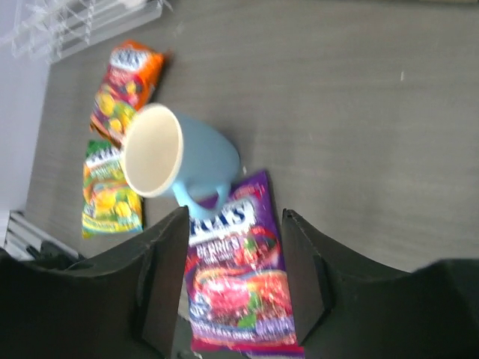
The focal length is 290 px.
Question: How far must I push the gripper forward so the fingertips line up with the purple bag located at (235, 274)? Answer in a sentence.
Answer: Projected onto the approach axis, the distance from the fingertips to the purple bag located at (235, 274) comes to 3.1 centimetres.

Question: How far is the orange-red candy bag located at (135, 66) from the end of the gripper fingers? Answer in a sentence.
Answer: Measured at the fingertips, my distance to the orange-red candy bag located at (135, 66) is 33.5 centimetres.

